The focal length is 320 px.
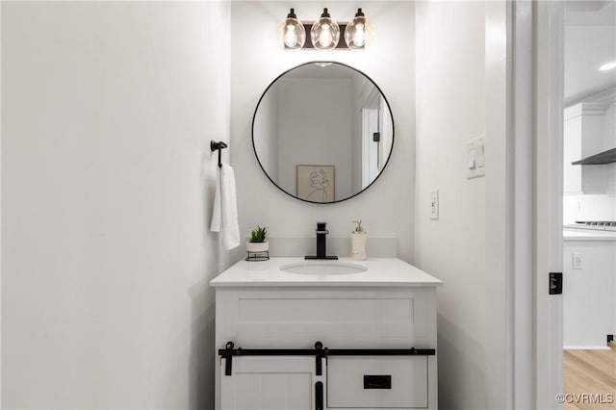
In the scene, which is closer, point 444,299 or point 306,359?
point 306,359

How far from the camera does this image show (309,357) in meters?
1.12

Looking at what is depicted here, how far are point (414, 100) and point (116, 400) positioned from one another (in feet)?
5.90

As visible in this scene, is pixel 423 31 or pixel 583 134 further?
pixel 583 134

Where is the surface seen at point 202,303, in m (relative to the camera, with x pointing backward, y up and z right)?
(-1.31, -0.41, -0.43)

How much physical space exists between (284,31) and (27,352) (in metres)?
1.71

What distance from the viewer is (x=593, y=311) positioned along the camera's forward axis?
7.31ft

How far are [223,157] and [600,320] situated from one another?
108 inches

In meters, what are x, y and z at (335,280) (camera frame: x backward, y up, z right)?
(-1.15, -0.27, 0.10)

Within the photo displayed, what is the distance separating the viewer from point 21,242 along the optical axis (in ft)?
1.56

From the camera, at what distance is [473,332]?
1112 millimetres

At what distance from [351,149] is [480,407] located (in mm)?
1256

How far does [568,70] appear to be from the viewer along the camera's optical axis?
8.24 ft

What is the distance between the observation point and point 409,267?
1447 millimetres

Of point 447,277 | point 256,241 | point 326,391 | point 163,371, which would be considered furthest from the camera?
point 256,241

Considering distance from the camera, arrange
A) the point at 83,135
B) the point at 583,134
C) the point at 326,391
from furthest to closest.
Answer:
the point at 583,134
the point at 326,391
the point at 83,135

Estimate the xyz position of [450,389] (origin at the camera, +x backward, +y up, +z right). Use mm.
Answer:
(-1314, -762, 591)

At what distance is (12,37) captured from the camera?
0.46m

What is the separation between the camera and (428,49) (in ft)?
5.14

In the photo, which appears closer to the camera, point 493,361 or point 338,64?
point 493,361

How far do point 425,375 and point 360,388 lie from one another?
23 cm

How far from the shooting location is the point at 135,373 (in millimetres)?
778

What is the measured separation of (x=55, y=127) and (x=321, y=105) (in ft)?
4.57
